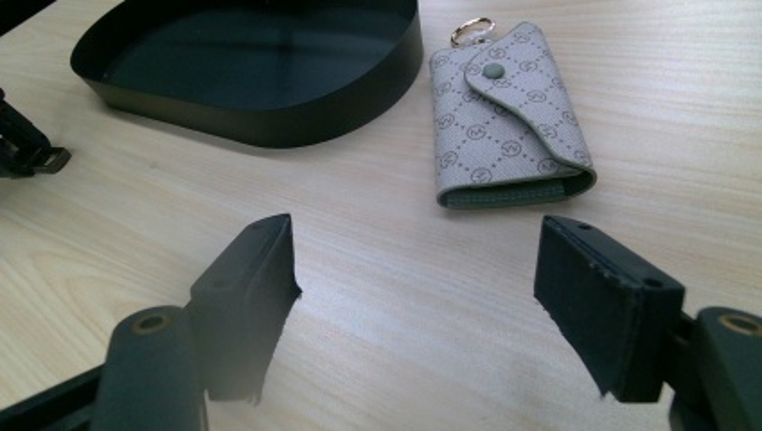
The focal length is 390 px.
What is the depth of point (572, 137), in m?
0.160
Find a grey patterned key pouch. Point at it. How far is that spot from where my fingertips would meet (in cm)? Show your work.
Where the fingertips would meet: at (411, 237), depth ~ 11.2 cm
Grey patterned key pouch: at (514, 160), depth ~ 16.5 cm
Ahead = object depth - fingertip depth = 16.5 - 11.2 = 5.3 cm
Right of the fingertips ~ 4.8 cm
Down from the fingertips ~ -2.9 cm
Total distance = sqrt(ahead**2 + right**2 + down**2) = sqrt(5.3**2 + 4.8**2 + (-2.9)**2) = 7.7 cm
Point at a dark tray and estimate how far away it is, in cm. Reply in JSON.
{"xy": [270, 74], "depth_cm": 27.8}
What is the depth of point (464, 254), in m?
0.166
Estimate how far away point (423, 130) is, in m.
0.215
